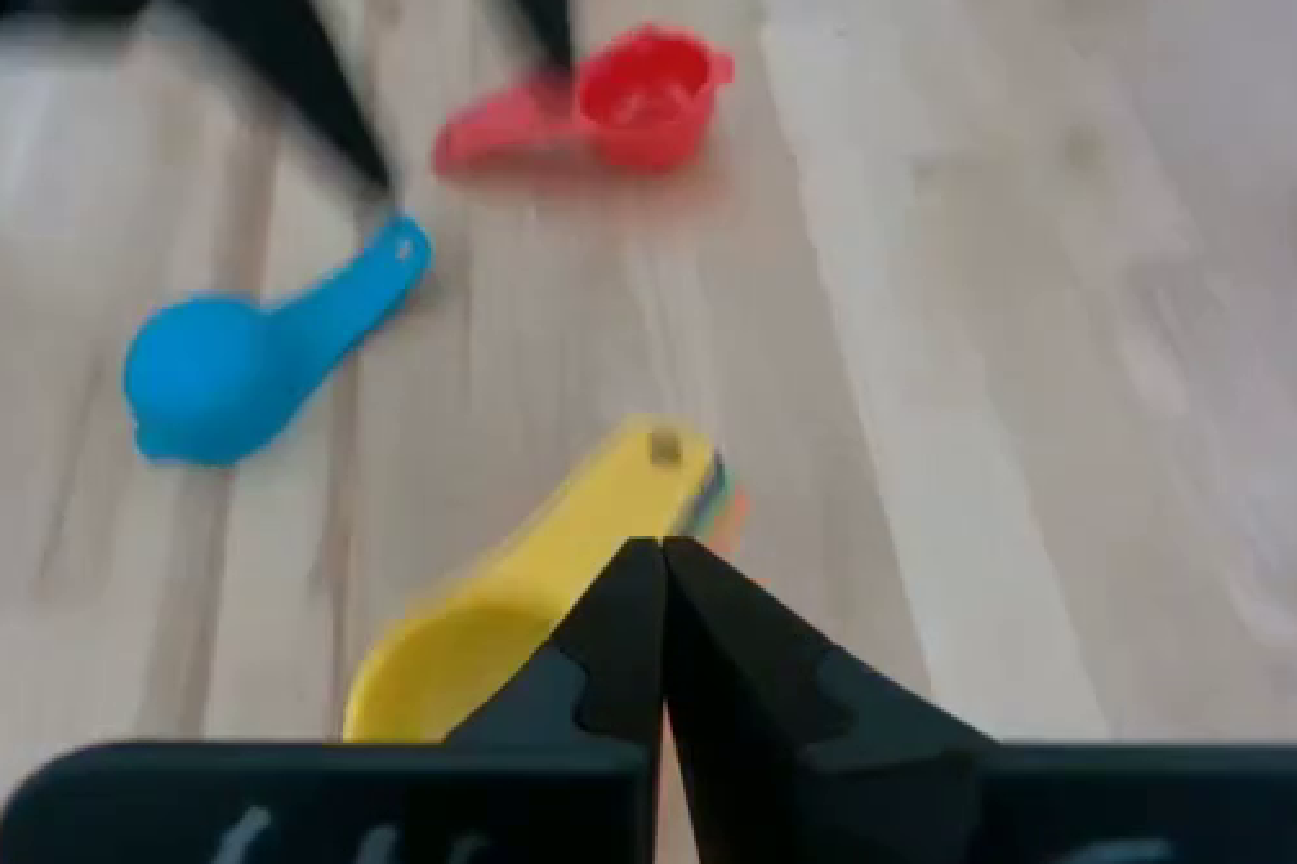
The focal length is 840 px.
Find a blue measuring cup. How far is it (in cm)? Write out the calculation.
Location: (228, 362)
Edge pixels: (132, 412), (398, 306)
Size in pixels = √((398 − 132)² + (412 − 306)²) = 286 px
True size ≈ 10.5 cm
Depth = focal length × true size ÷ size in pixels = 840 × 10.5 ÷ 286 = 30.8 cm
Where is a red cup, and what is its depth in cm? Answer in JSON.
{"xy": [635, 104], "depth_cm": 35.4}
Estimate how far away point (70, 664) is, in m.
0.289
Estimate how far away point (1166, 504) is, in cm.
26.1
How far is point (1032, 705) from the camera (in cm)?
24.0
